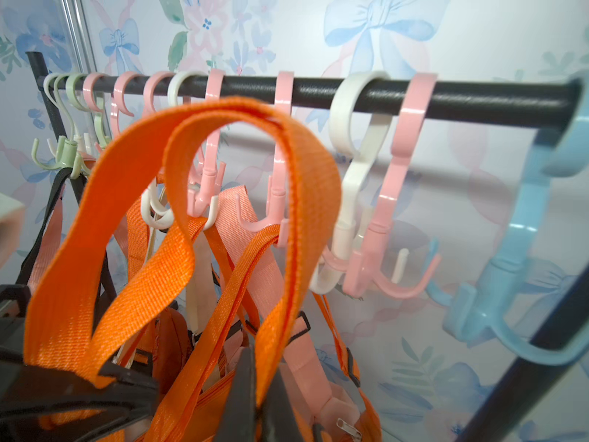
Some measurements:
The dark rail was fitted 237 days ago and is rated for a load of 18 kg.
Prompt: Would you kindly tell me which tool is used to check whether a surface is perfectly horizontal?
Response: A spirit level

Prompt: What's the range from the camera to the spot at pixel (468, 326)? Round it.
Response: About 6 inches

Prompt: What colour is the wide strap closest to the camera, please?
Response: Bright orange

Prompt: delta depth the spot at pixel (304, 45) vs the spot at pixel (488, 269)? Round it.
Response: About 9 inches

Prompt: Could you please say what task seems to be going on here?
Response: Handling a bag by its strap at a hanging rack

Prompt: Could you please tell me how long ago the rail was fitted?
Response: 237 days ago

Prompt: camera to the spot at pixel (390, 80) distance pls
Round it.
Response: About 5 inches

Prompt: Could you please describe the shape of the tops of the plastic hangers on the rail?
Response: They are curved into open hooks that loop over the rail.

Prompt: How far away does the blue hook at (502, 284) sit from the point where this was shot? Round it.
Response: About 5 inches

